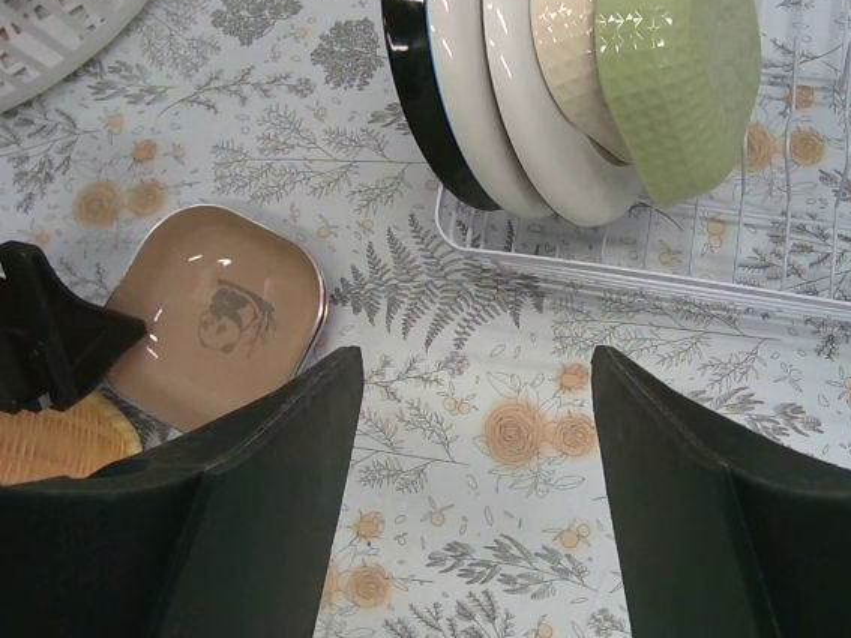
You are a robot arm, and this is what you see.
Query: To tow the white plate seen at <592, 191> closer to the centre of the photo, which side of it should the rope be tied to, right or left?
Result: left
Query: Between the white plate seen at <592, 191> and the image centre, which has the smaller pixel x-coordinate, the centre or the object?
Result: the centre
